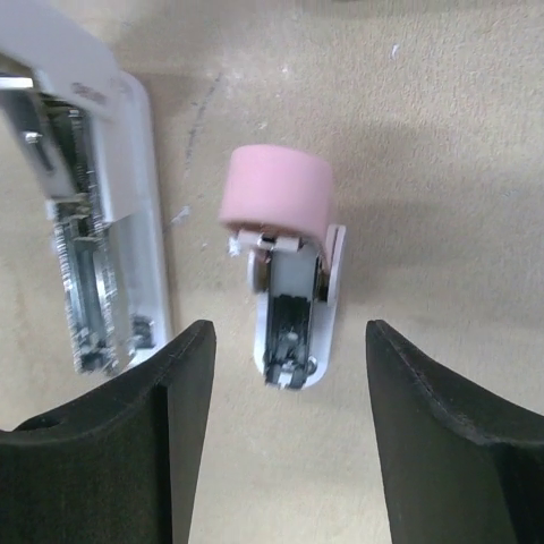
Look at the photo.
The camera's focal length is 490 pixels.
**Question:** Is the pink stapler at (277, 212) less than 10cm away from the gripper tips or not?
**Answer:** yes

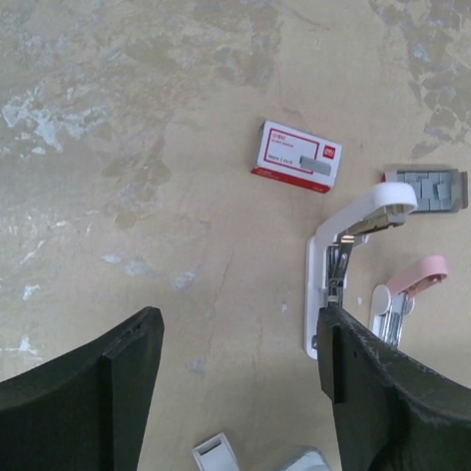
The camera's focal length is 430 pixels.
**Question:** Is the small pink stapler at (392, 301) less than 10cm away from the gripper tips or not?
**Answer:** no

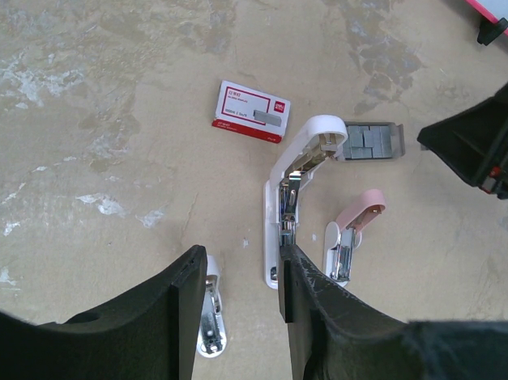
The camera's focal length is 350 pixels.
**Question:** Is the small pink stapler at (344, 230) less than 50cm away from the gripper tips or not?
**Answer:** yes

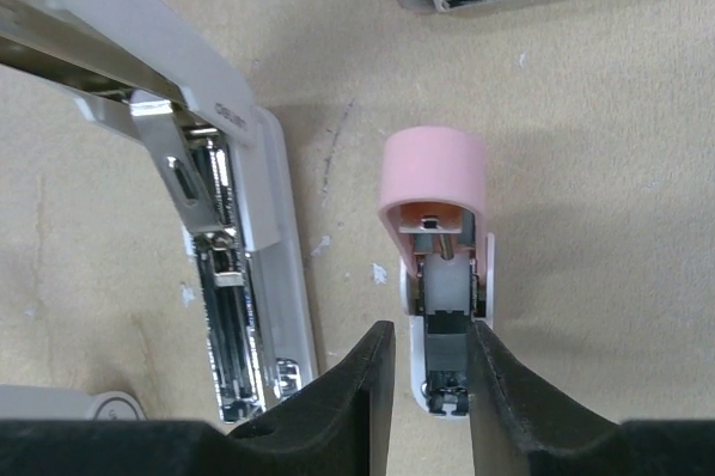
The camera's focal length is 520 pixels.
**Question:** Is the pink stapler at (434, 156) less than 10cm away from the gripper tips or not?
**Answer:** yes

